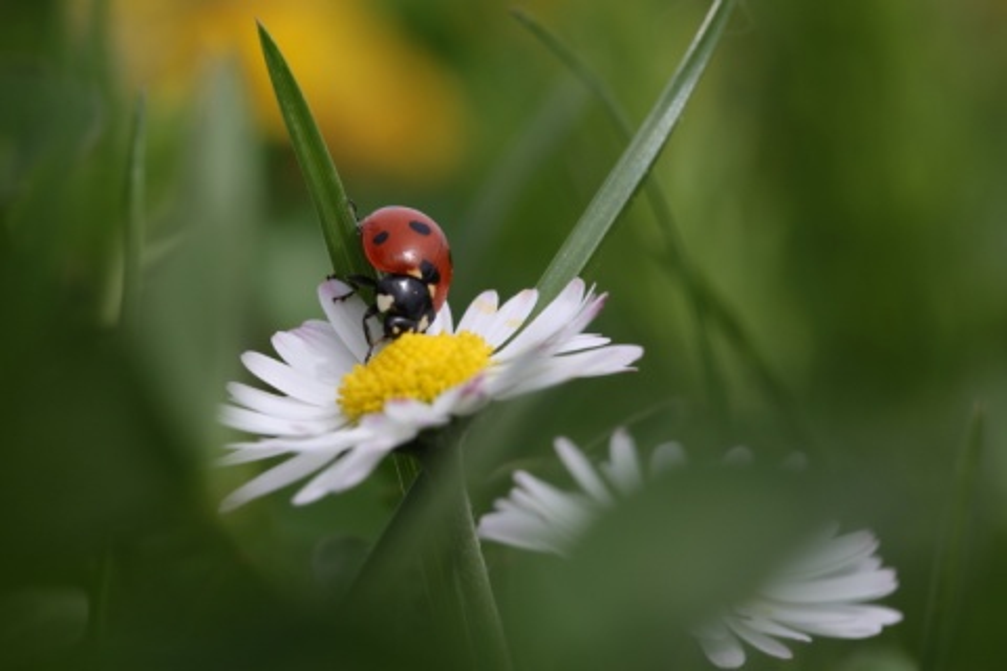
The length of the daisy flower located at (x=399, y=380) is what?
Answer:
Approximately 2.0 cm
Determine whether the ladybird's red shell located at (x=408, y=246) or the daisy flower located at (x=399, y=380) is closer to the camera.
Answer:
The daisy flower
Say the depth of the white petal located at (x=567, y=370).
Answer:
Approximately 11.1 cm
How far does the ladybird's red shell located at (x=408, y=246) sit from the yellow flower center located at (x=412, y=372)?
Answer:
Approximately 2.1 cm
